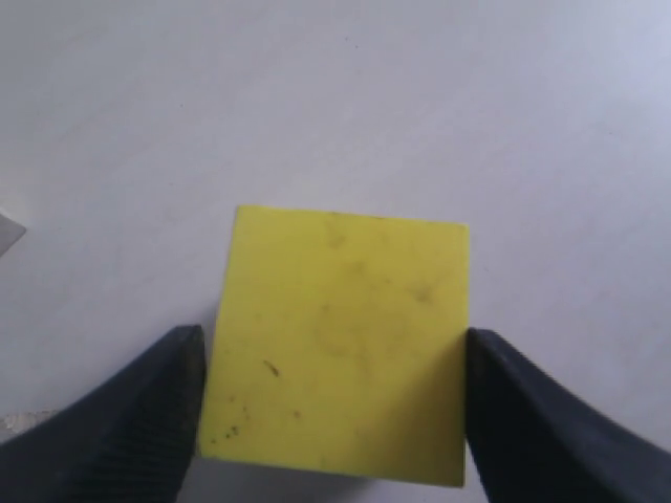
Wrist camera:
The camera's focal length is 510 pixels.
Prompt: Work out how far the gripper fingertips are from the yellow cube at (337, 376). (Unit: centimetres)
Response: 0.6 centimetres

